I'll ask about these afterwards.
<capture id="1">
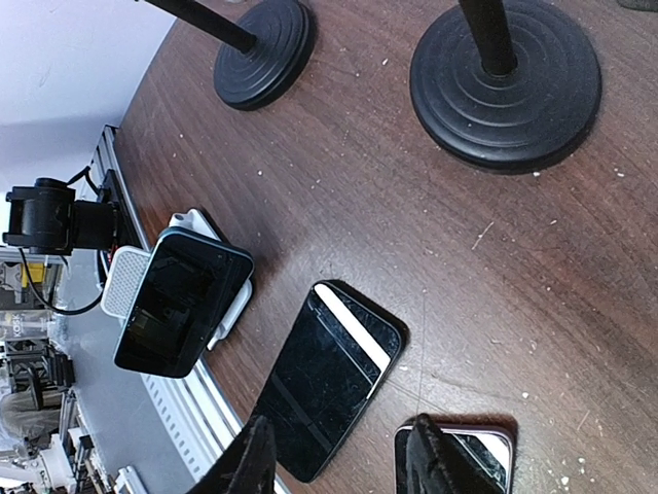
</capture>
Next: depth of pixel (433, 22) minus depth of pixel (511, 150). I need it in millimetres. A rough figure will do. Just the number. 25
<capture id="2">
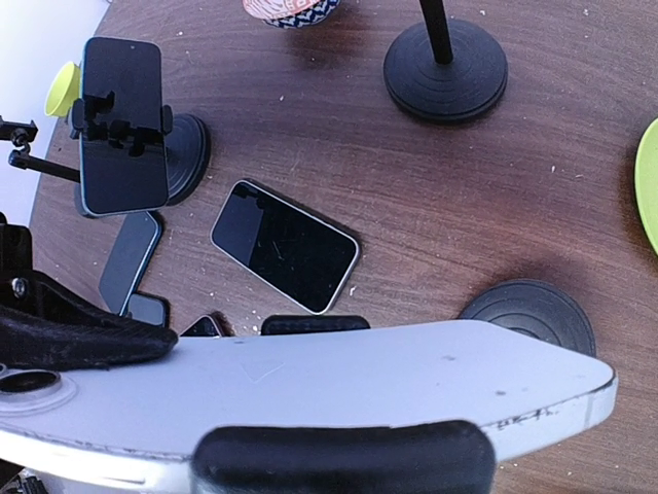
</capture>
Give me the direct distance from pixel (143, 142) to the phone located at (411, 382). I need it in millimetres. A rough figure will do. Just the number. 263
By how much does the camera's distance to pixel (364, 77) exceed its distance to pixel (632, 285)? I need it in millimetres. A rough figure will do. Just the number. 100
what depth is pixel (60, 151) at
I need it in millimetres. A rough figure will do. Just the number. 518
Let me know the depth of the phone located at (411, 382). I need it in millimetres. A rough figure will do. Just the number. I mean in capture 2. 61
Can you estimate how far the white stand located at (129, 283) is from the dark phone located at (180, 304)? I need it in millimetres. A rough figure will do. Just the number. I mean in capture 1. 41
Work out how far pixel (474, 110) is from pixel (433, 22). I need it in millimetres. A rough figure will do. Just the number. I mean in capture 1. 69
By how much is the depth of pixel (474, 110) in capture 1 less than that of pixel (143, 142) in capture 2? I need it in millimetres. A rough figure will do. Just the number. 76
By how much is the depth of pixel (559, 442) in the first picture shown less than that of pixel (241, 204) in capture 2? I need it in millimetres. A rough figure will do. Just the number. 192
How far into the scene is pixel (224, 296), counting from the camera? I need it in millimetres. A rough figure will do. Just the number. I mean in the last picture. 334
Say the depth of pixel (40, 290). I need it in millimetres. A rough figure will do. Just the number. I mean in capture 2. 89
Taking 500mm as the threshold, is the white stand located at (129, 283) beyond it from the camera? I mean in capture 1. No.
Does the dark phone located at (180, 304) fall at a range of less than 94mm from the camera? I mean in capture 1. No.
